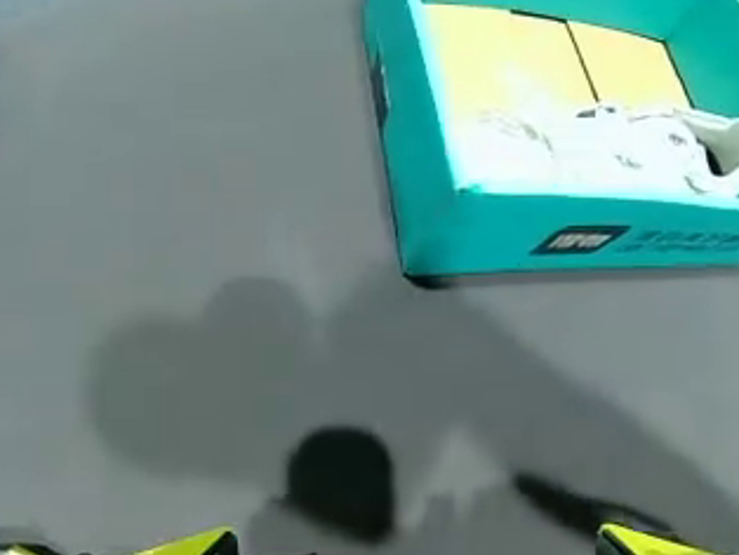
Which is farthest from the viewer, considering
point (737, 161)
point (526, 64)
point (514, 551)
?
point (526, 64)

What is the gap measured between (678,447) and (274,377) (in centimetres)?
33.6

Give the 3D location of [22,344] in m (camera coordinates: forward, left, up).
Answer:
(0.315, 0.269, -0.039)

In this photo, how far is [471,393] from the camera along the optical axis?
34.2cm

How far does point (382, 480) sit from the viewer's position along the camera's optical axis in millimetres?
317

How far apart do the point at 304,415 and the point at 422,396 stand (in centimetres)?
8.2

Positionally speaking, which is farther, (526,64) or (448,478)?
(526,64)

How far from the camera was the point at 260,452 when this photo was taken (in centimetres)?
31.4

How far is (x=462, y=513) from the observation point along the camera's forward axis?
0.315 meters

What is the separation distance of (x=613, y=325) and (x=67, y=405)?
0.427 meters

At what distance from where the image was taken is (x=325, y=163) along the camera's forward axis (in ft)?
1.255

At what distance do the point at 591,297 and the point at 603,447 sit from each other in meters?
0.122

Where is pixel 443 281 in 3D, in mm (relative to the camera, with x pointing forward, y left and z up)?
(364, -54, -2)

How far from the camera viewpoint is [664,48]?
1.601ft

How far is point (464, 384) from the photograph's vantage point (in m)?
0.343

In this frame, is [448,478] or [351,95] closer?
[448,478]

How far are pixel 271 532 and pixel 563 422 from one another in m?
0.228

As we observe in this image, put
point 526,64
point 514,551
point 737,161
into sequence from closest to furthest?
point 514,551, point 737,161, point 526,64

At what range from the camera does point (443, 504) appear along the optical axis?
1.038 feet

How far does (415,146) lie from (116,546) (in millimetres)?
333

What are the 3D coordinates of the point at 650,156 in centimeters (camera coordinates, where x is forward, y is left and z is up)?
(31.2, -19.7, 9.5)

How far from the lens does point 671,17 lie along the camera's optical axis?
17.49 inches

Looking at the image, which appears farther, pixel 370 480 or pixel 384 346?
pixel 384 346
